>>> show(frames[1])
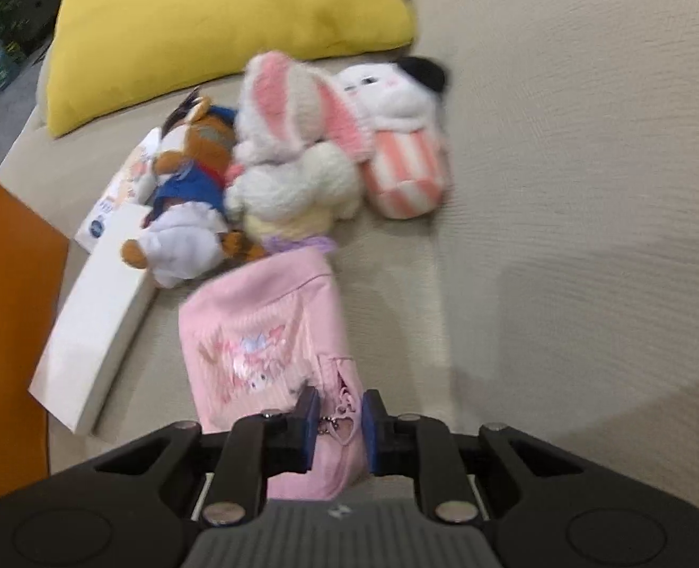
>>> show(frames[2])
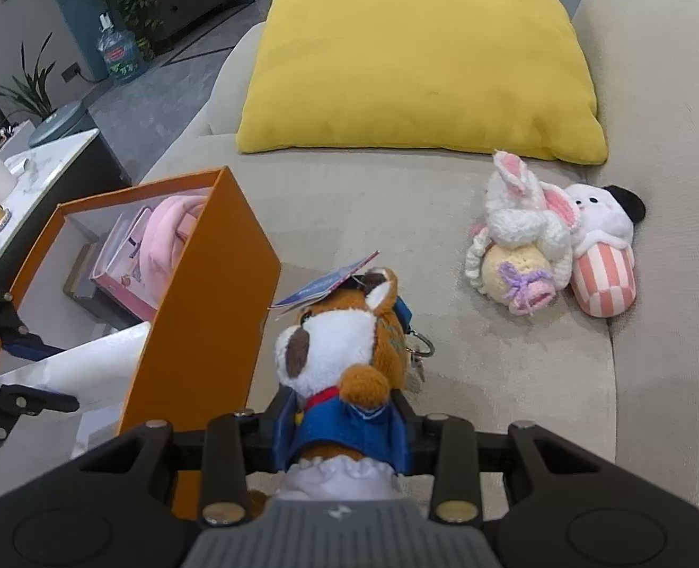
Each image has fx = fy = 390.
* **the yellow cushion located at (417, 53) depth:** 38 centimeters
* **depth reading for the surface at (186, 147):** 58 centimeters
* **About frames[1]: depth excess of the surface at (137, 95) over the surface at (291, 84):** 16 centimeters
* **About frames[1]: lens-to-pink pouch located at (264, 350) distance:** 16 centimeters
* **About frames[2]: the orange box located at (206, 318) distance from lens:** 24 centimeters
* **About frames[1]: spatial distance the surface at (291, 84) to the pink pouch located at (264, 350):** 14 centimeters
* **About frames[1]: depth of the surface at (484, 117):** 19 centimeters
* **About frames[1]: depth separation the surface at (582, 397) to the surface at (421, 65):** 12 centimeters
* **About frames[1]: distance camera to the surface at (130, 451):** 7 centimeters
